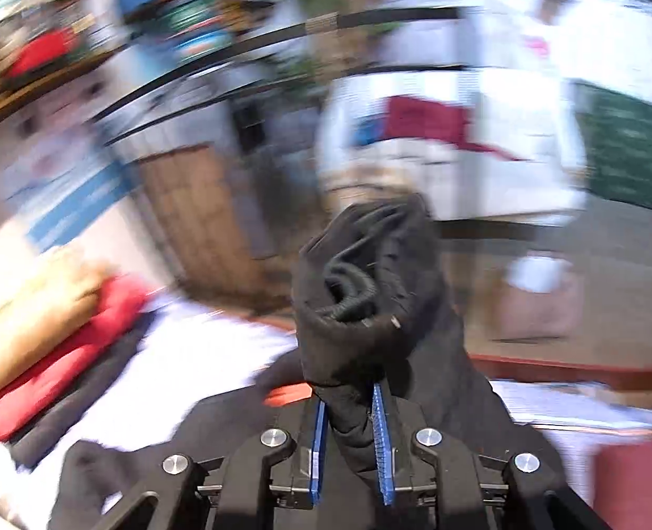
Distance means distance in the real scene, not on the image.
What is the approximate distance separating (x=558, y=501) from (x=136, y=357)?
27.96 inches

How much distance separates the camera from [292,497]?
0.061m

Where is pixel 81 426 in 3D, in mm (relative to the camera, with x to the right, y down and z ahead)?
(-506, 306, 452)

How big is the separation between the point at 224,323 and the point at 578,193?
4.407ft

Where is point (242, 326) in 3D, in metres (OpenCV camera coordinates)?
(-0.158, 0.114, 0.588)

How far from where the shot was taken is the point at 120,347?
0.571m

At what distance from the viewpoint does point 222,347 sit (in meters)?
0.556

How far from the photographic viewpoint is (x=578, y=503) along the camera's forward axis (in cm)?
3.8

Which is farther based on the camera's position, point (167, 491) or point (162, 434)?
point (162, 434)

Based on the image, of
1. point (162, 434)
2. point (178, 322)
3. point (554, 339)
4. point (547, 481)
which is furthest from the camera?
point (554, 339)

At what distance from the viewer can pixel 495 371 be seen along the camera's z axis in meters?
0.946

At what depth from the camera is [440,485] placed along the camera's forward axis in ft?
0.180

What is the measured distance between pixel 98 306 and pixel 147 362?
0.534 ft

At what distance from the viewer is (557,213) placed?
3.437 ft

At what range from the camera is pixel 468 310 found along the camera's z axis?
1145 mm

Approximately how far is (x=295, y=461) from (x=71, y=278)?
26.71 inches

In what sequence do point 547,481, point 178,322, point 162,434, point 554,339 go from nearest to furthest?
point 547,481
point 162,434
point 178,322
point 554,339

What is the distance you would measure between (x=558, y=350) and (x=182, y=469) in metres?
1.231

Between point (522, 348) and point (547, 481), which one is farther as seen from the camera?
point (522, 348)

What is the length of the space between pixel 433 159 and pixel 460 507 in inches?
55.06

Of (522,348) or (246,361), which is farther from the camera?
(522,348)

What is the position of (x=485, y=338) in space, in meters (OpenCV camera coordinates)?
(0.571, 0.256, 1.033)

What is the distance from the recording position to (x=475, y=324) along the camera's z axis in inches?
43.00
